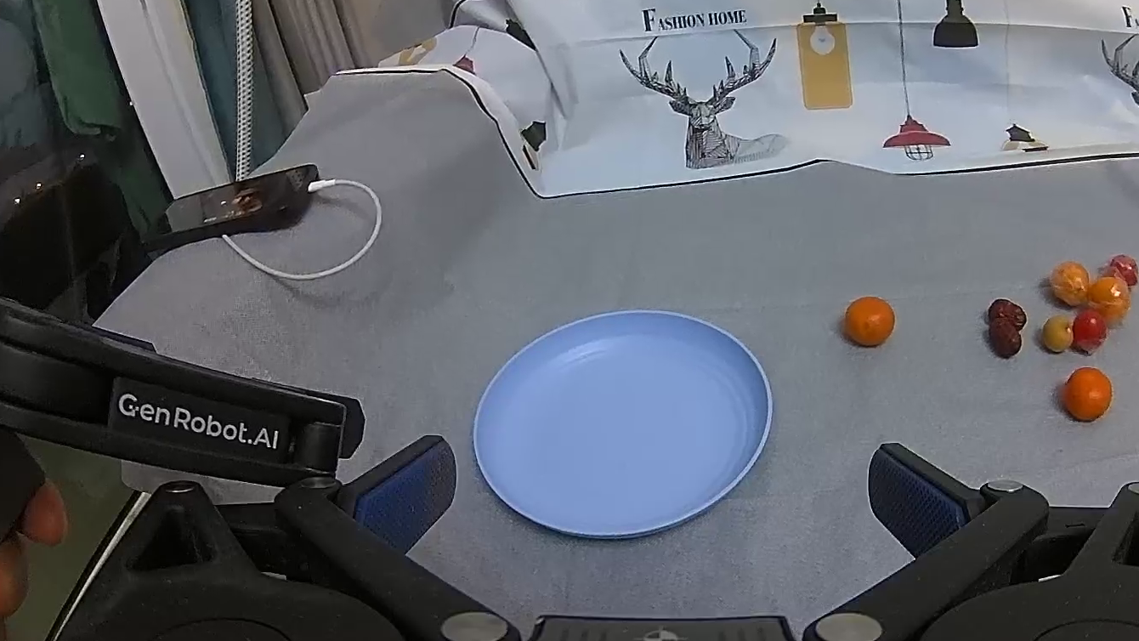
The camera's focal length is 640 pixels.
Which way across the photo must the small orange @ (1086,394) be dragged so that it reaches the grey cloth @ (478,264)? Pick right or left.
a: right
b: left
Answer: b
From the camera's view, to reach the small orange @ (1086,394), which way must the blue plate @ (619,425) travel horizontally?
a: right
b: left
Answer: a
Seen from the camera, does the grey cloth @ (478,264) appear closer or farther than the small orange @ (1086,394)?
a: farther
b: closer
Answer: a
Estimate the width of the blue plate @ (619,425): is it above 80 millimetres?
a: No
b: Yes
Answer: b
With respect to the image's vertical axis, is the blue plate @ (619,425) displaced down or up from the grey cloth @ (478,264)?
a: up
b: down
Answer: b
